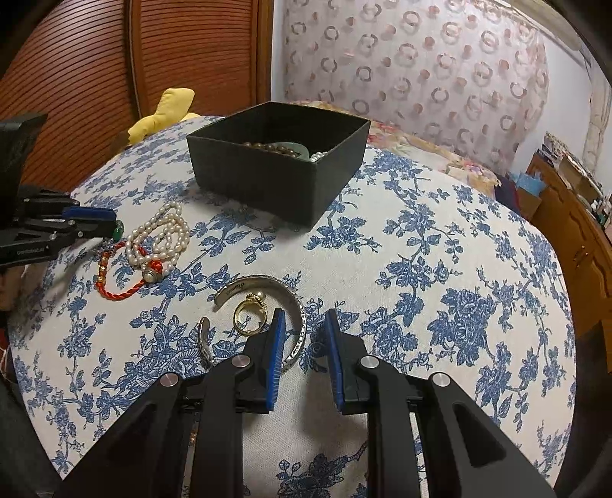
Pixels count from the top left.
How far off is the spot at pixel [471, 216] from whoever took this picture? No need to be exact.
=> 8 in
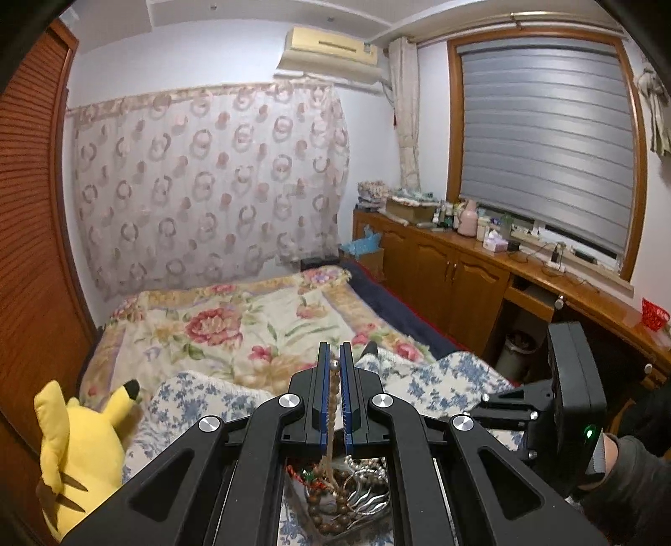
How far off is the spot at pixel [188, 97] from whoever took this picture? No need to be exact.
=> 50 in
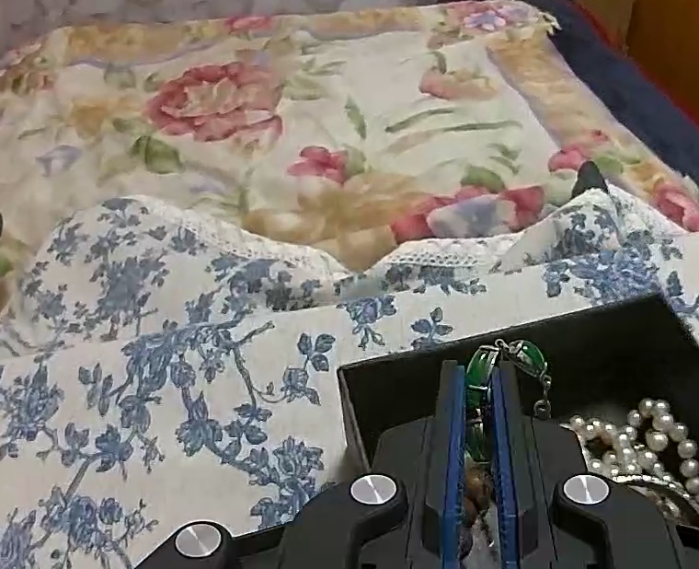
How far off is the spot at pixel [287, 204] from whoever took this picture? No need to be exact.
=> 29 in
